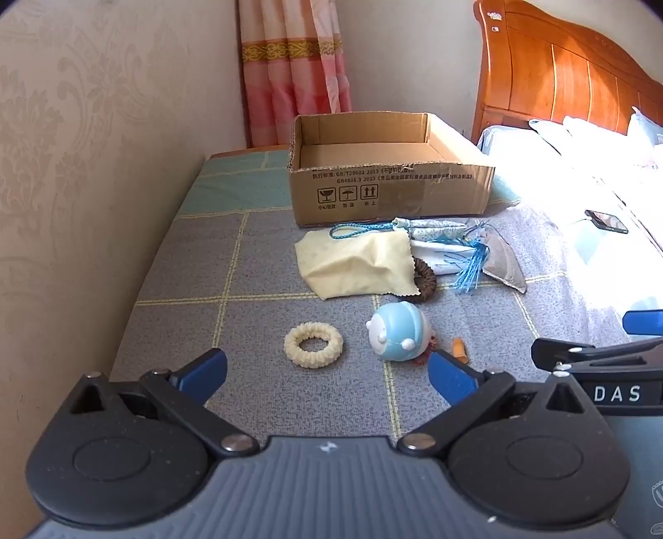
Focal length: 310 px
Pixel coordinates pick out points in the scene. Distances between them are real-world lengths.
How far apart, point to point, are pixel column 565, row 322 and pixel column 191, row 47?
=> ~71.1 centimetres
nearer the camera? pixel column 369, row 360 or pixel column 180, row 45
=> Pixel column 369, row 360
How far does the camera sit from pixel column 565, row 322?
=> ~24.3 centimetres
